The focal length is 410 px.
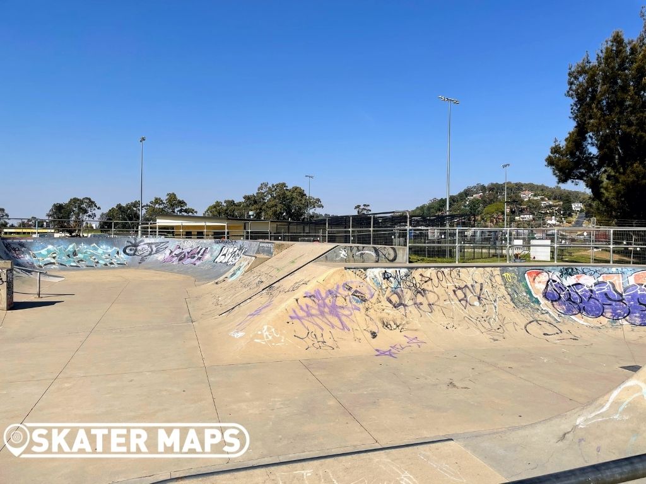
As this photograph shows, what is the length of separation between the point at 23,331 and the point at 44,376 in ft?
13.0

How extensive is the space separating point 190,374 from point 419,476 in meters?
4.05

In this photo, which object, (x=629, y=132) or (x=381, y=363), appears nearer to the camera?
(x=381, y=363)

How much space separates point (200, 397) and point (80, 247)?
2391 centimetres

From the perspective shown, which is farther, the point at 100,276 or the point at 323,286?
the point at 100,276

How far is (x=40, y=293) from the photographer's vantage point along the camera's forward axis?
14.4 metres

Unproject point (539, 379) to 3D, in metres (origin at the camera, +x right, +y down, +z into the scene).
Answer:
(3.21, 2.05, 6.16)

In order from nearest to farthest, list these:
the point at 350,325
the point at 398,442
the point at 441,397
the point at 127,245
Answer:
the point at 398,442 → the point at 441,397 → the point at 350,325 → the point at 127,245

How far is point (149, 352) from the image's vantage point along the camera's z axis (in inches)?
294

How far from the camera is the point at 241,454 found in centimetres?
381

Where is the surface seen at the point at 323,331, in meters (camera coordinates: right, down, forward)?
(0.01, 1.71, 7.94)

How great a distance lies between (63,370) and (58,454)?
3.02 metres

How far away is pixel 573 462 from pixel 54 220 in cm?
3353

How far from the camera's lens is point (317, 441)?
4105mm

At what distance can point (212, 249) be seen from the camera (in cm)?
2428

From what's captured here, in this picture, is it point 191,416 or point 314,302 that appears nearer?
point 191,416

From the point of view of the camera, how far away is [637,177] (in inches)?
877

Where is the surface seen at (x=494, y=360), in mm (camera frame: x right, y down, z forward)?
(2946, 2038, 7109)

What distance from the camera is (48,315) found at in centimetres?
1088

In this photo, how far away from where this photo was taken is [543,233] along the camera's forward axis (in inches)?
599

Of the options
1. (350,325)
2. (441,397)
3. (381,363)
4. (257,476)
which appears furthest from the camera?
(350,325)

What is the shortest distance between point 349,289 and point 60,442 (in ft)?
18.6

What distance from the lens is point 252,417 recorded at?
4.69 m
